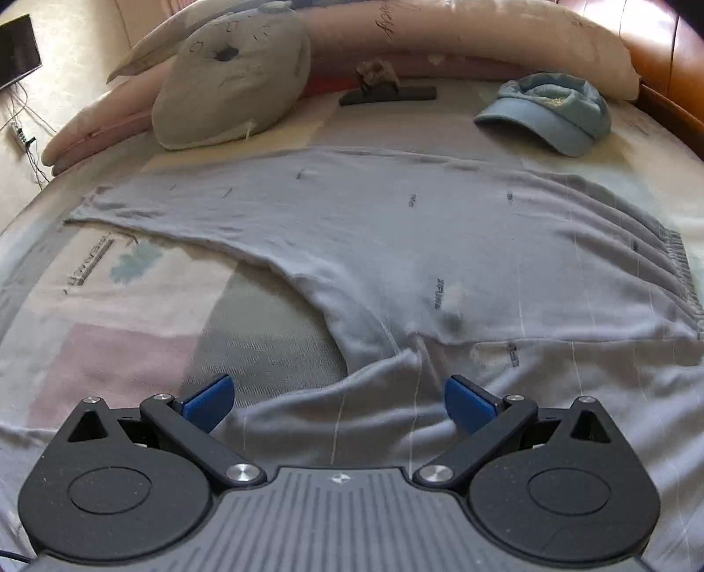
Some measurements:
depth reading for point <240, 132>: 433 mm.
point <244, 336> z distance from camera: 191 mm.
farther object (point <456, 256> | point <202, 103>): Point <202, 103>.
farther target (point <385, 215>, point <340, 140>): Point <340, 140>.
point <402, 187> depth (from camera): 266 mm.
